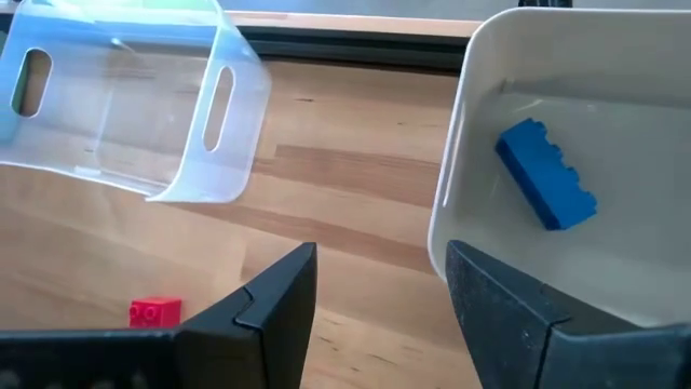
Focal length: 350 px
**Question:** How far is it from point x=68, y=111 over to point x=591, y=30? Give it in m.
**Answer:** 0.44 metres.

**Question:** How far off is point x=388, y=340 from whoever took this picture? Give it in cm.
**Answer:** 24 centimetres.

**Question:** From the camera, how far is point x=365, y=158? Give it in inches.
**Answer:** 10 inches.

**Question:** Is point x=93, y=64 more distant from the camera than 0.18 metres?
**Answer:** Yes.

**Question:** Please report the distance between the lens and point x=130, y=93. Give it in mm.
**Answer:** 332 millimetres.

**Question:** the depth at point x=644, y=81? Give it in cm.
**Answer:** 19 centimetres.

